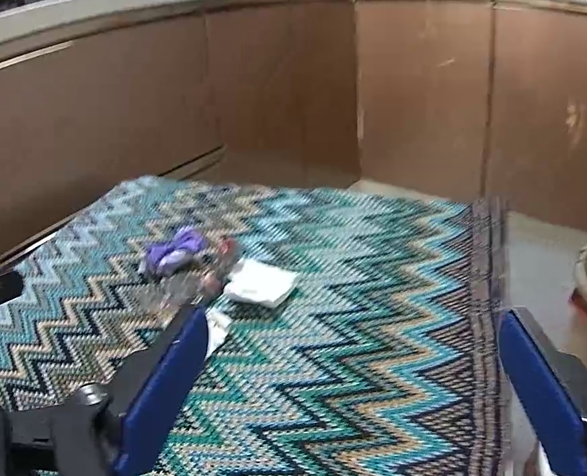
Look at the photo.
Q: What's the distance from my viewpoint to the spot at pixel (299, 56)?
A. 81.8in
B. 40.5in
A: B. 40.5in
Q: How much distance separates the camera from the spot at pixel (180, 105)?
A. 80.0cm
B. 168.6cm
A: A. 80.0cm
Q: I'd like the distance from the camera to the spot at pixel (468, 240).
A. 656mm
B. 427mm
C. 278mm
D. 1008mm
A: B. 427mm
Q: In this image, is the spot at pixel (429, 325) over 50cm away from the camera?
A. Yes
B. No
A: B. No
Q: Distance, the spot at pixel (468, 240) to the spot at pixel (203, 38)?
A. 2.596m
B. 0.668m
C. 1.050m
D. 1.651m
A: B. 0.668m
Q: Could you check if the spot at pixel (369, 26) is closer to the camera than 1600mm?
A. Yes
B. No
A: A. Yes
